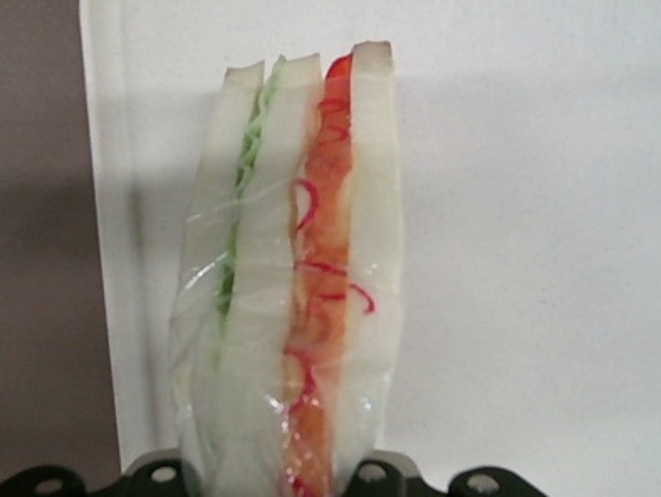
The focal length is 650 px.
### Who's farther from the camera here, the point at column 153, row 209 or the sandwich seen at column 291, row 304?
the point at column 153, row 209

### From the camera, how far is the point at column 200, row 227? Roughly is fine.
14 cm

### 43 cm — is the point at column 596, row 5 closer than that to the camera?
yes

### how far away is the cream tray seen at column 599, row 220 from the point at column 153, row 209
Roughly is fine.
17 cm

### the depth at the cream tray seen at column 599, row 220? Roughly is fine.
24 cm

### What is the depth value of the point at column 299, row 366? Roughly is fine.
12 cm

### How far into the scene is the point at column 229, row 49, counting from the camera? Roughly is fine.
23 cm

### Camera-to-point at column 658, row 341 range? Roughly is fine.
25 cm

